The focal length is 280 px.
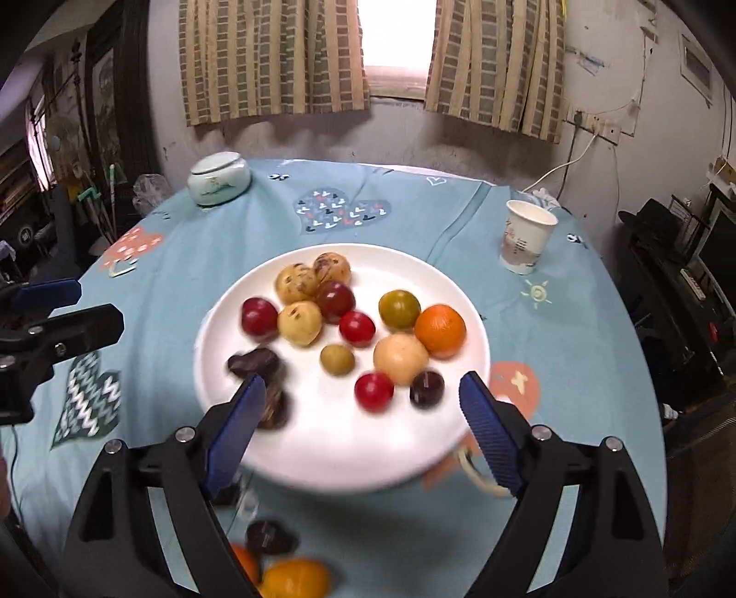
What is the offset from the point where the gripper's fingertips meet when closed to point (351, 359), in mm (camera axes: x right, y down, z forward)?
(-12, 12, 99)

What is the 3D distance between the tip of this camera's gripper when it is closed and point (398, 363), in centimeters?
9.3

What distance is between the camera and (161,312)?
0.287 meters

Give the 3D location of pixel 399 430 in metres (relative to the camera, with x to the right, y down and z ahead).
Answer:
(0.027, 0.100, 0.200)

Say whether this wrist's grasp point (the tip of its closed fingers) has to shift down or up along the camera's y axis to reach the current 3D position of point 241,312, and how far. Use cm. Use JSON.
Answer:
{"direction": "up", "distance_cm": 2.5}

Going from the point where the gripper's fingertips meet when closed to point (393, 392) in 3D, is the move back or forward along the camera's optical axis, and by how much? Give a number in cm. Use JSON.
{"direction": "forward", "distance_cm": 7.7}

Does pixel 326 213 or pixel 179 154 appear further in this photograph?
pixel 179 154

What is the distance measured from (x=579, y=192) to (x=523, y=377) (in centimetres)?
103.5

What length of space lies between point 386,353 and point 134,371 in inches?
10.53

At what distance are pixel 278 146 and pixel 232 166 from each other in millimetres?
706

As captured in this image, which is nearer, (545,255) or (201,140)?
(545,255)

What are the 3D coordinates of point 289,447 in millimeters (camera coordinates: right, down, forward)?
(-56, 110, 187)

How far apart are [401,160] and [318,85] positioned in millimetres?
430

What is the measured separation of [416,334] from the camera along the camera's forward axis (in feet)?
0.778

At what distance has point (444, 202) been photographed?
18.30 inches

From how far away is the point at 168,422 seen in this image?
195mm

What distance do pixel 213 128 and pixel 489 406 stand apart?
147.9 centimetres

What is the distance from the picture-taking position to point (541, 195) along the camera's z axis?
0.497 metres

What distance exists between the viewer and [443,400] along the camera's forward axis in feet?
0.696

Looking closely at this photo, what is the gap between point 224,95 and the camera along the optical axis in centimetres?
83.5

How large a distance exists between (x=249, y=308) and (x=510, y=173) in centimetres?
104.8

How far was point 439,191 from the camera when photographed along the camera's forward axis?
1.609ft

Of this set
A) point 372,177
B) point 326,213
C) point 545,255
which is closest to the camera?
point 545,255

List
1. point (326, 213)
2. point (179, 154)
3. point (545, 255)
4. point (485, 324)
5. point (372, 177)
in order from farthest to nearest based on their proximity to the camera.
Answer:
1. point (179, 154)
2. point (372, 177)
3. point (326, 213)
4. point (545, 255)
5. point (485, 324)

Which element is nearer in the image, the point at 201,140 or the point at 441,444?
the point at 441,444

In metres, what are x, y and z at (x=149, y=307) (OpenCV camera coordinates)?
(-0.278, 0.010, 0.289)

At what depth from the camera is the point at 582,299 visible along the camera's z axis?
286 mm
